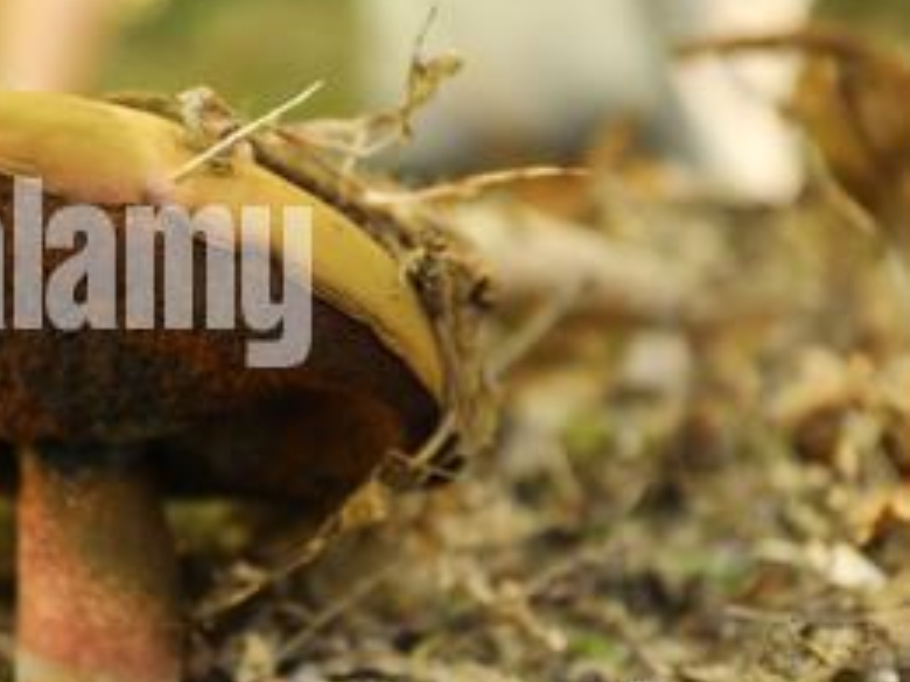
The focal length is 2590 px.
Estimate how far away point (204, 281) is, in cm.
31.6
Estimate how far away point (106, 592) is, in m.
0.371
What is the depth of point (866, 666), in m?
0.348
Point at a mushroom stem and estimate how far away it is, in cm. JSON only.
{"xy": [96, 592], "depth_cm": 37.1}
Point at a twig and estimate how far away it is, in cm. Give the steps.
Position in the image: (246, 131)
Opposite edges: (173, 180), (323, 82)
Apparent size = sqrt((323 - 173)^2 + (180 - 82)^2) = 179 px
Real size ≈ 2.2 cm
Depth = focal length * real size / apparent size = 2590 * 2.2 / 179 = 31.8 cm
